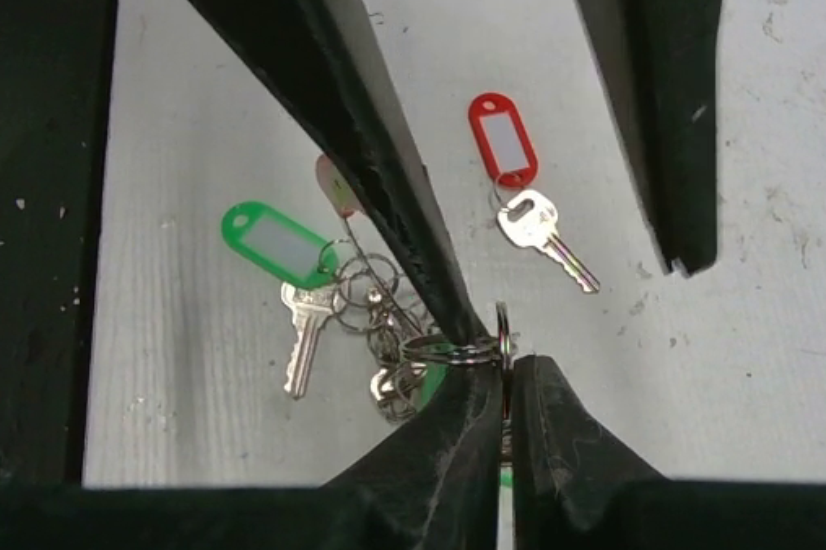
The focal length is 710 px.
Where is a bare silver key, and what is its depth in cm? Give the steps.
Position in the image: (527, 220)
Edges: (510, 200), (598, 289)
Apparent size = √((598 - 510)² + (289 - 200)²) = 125 px
Physical size ≈ 5.4 cm
Depth = focal length × physical size / apparent size = 710 × 5.4 / 125 = 30.7 cm
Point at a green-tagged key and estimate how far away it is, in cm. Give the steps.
Position in the image: (264, 236)
Edges: (226, 213), (332, 277)
Apparent size = √((332 - 226)² + (277 - 213)²) = 124 px
Physical size ≈ 4.9 cm
Depth = focal length × physical size / apparent size = 710 × 4.9 / 124 = 28.1 cm
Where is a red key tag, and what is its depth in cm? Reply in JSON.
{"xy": [493, 116], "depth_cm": 31.9}
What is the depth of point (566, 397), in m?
0.114
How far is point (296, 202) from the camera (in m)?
0.286
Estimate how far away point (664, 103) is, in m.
0.104
